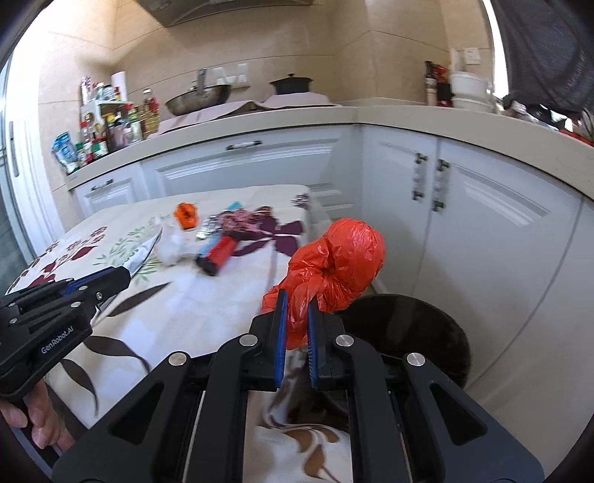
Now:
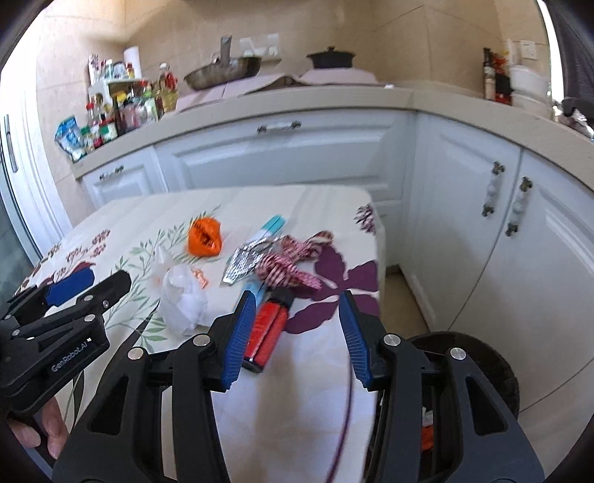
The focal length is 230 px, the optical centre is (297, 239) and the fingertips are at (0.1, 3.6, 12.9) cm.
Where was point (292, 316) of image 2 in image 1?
[239, 248]
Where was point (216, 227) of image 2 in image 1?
[194, 209]
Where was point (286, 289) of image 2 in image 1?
[236, 232]
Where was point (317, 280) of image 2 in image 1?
[257, 230]
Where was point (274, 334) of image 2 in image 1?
[225, 251]
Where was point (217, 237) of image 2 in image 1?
[195, 215]
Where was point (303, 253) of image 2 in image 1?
[250, 217]
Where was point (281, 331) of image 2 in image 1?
[230, 254]
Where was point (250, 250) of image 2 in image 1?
[217, 219]
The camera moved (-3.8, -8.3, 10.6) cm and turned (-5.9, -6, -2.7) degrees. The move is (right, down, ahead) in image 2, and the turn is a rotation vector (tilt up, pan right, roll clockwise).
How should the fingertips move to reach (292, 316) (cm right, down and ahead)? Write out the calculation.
In image 1: (239, 248)
Lens distortion: small
Corrected for the turn = (239, 248) rotated by (5.9, 6, 2.7) degrees = (264, 222)
Parallax in y = 222 - 316 = -94 px
Pixels from centre = 222 - 239 = -17 px
Depth = (focal length · move down - pixels from centre · move ahead) / parallax = (230 · (-8.3) - (-17) · 10.6) / (-94) = (-1909 - (-180.2)) / (-94) = -1728.8 / (-94) = 18.4 cm
Right of the camera ≈ -0.4 cm
Down from the camera ≈ 6.4 cm
Offset = (right, down, depth) - fingertips = (-0.4, 6.4, 18.4) - (0.1, 3.6, 12.9) = (-0.5, 2.8, 5.5) cm
Between the fingers? no
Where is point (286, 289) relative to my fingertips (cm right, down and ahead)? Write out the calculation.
In image 1: (236, 232)
Lens distortion: small
Corrected for the turn = (236, 232) rotated by (5.9, 6, 2.7) degrees = (262, 206)
Parallax in y = 206 - 289 = -83 px
Pixels from centre = 206 - 239 = -33 px
Depth = (focal length · move down - pixels from centre · move ahead) / parallax = (230 · (-8.3) - (-33) · 10.6) / (-83) = (-1909 - (-349.8)) / (-83) = -1559.2 / (-83) = 18.8 cm
Right of the camera = (x - centre x) · depth / focal length = (286 - 297) · 18.8 / 230 = -0.9 cm
Down from the camera = (y - centre y) · depth / focal length = (289 - 239) · 18.8 / 230 = 4.1 cm
Offset = (right, down, depth) - fingertips = (-0.9, 4.1, 18.8) - (0.1, 3.6, 12.9) = (-1.0, 0.5, 5.9) cm
Between the fingers? no
